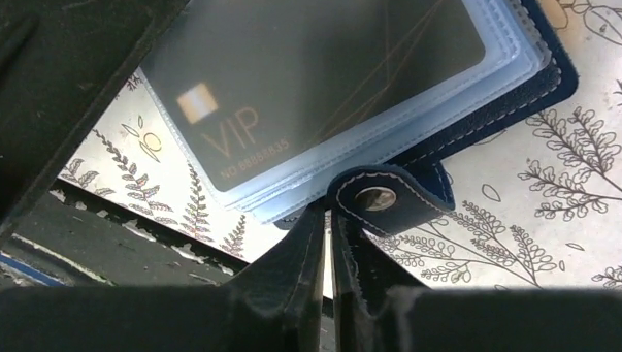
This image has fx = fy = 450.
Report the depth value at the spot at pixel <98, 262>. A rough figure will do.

About 21 cm.

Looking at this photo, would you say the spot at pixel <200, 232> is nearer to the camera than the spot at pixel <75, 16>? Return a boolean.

False

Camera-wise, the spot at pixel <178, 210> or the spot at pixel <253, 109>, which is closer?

The spot at pixel <253, 109>, I think.

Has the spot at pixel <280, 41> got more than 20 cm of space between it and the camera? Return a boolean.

False

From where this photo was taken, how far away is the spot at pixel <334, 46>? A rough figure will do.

11 cm or so.

